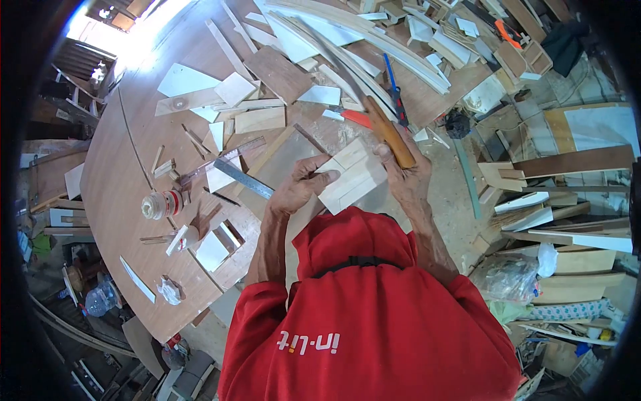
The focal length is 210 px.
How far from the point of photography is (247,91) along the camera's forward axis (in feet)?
1.493

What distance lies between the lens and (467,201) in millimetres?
1317

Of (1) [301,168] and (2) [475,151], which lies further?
(2) [475,151]

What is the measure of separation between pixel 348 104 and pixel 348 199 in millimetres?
279

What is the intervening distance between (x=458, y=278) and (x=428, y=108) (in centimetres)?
44.4

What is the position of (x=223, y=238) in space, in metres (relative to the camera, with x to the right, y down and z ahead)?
(-0.312, 0.089, 0.527)

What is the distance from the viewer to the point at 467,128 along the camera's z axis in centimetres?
113.4

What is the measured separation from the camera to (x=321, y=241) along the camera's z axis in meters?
0.471

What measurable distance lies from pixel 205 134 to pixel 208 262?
384 millimetres

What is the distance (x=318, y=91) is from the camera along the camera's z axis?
0.478 meters

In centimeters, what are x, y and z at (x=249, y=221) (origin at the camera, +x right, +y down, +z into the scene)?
(-22.8, 3.8, 53.8)

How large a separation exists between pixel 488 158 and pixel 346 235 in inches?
59.51

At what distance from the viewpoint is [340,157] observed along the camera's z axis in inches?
13.30

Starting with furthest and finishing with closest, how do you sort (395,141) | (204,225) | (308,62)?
(204,225), (308,62), (395,141)

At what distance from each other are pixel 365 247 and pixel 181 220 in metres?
0.583

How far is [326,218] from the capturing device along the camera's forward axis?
1.962ft

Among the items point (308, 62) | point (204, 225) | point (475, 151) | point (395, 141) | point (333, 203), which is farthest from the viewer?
point (475, 151)

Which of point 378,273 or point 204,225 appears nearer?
point 378,273

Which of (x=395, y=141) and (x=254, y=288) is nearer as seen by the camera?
(x=395, y=141)

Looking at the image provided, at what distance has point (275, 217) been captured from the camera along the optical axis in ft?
1.119

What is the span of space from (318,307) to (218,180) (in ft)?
1.468

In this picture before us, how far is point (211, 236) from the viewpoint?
49.4cm

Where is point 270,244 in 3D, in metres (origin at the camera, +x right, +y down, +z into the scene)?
(-0.109, 0.066, 0.349)
